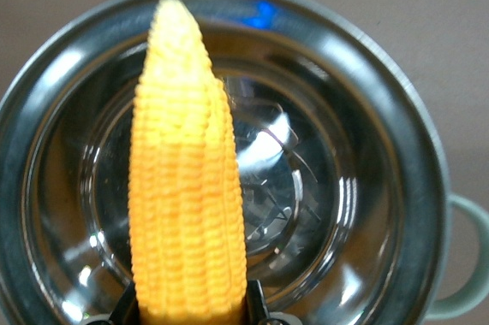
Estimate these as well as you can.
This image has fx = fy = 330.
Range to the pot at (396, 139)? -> 177 mm
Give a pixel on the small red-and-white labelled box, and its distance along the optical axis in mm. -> I don't see the small red-and-white labelled box anywhere in the frame.
